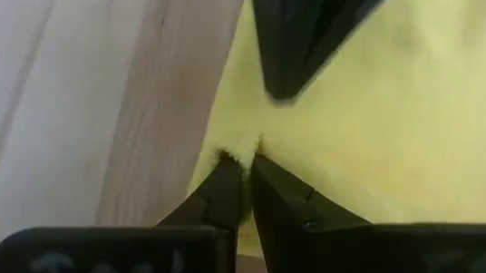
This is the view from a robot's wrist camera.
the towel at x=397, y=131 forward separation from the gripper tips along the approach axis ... 4 centimeters
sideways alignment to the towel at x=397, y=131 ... 8 centimeters right
